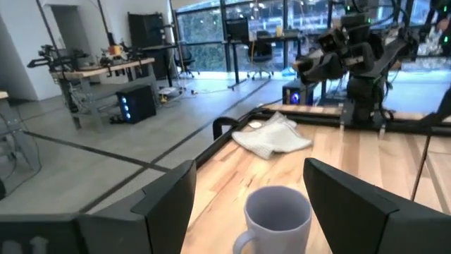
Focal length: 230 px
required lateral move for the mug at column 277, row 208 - Right.
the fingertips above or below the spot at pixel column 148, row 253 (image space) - Above.
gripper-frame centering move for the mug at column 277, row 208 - Right by 0.06m / down by 0.17m.
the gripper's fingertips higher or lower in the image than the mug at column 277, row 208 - Higher.
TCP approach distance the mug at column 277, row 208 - 0.18m.
